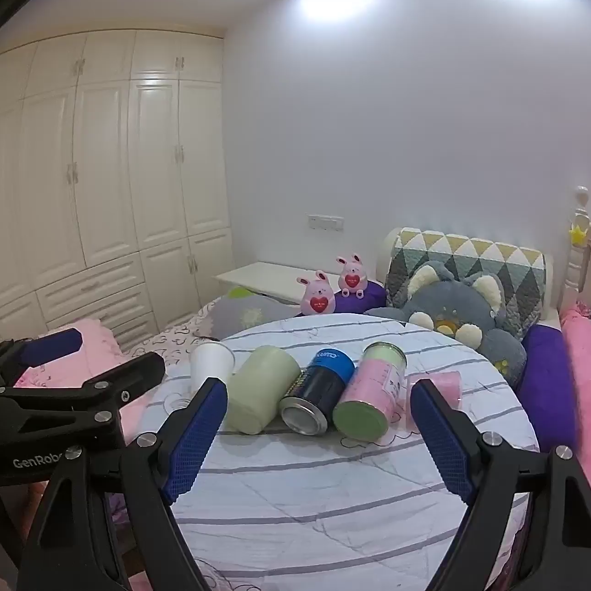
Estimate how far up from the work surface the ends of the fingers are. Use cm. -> 18.4 cm.
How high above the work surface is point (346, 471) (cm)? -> 0.0 cm.
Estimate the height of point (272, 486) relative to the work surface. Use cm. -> 0.0 cm.
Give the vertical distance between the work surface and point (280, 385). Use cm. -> 4.7 cm.
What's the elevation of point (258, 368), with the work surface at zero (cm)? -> 6.5 cm.
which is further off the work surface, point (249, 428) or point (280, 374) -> Point (280, 374).
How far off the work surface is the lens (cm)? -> 27.0 cm.
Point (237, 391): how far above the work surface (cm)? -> 5.8 cm.
